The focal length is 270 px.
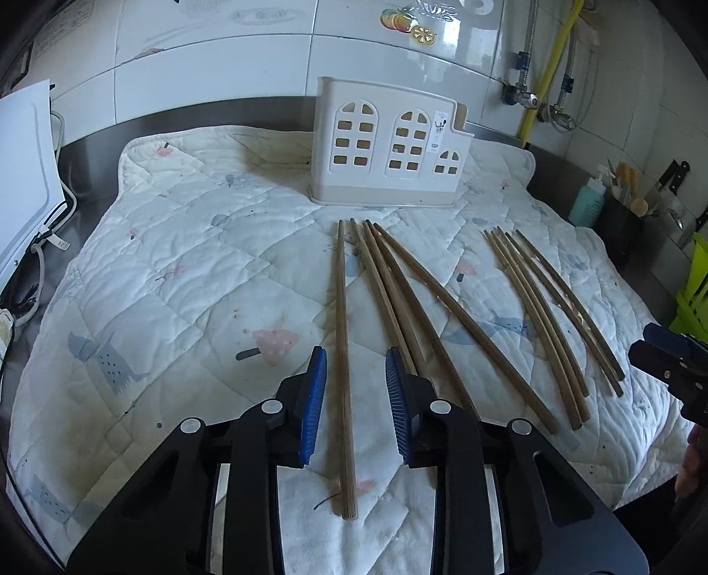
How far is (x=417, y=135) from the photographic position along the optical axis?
0.260 metres

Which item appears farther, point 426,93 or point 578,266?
point 578,266

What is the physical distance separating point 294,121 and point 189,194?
0.183 meters

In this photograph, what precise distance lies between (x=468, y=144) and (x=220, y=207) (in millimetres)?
306

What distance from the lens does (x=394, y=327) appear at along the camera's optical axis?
17.0 centimetres

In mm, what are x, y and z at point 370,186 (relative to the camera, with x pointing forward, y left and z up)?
(293, -15, 112)

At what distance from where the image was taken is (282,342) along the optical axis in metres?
0.154

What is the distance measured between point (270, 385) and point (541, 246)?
1.185 ft

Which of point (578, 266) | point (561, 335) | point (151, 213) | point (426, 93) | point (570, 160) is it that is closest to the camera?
point (561, 335)

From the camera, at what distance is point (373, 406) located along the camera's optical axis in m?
0.133

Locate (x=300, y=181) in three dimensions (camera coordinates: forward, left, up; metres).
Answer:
(0.336, 0.074, 0.138)

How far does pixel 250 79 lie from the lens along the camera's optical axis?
0.970 feet

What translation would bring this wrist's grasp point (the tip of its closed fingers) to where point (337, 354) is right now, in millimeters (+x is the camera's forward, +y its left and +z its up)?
(23, 11, -4)

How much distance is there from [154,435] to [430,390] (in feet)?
0.442

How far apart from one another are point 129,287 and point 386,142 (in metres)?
0.280

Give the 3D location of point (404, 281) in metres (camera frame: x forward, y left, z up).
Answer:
(0.205, -0.036, 0.004)

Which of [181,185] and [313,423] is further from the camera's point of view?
[181,185]

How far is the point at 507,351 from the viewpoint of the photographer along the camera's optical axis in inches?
6.69

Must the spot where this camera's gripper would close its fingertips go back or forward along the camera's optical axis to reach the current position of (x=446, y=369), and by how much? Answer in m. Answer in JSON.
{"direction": "forward", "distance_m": 0.022}

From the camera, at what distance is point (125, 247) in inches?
7.71

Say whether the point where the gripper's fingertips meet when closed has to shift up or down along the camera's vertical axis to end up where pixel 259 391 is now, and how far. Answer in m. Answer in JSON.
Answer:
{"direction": "down", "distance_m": 0.020}

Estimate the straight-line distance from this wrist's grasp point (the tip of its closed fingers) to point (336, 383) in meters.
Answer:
0.022

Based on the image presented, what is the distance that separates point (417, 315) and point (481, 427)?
119mm

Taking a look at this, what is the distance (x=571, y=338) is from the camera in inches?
7.28

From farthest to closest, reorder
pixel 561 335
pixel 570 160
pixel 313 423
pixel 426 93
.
1. pixel 570 160
2. pixel 426 93
3. pixel 561 335
4. pixel 313 423

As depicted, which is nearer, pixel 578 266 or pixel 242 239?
pixel 242 239

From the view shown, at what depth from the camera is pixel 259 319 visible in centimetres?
16.3
